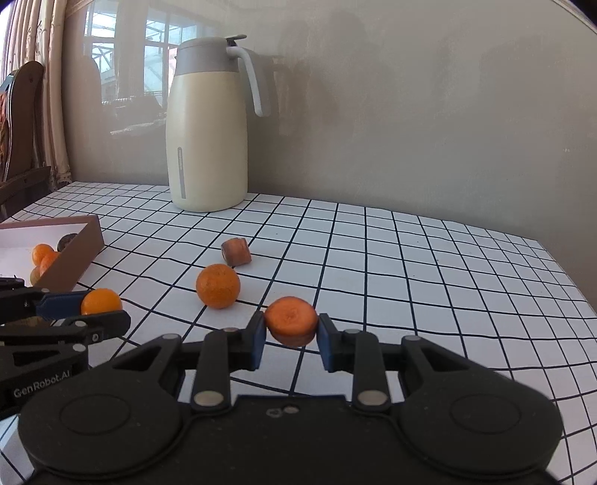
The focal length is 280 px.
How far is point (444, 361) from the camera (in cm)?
7.3
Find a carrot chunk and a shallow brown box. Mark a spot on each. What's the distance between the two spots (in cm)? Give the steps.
Carrot chunk: pixel (291, 323), depth: about 12.9 cm
Shallow brown box: pixel (88, 239), depth: about 27.7 cm
Gap in the image plane: about 25.5 cm
Depth gap = 27.7 - 12.9 = 14.8 cm
Distance = sqrt(gap in the image plane^2 + depth gap^2) = sqrt(25.5^2 + 14.8^2) = 29.5 cm
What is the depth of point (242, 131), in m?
0.39
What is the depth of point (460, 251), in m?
0.35
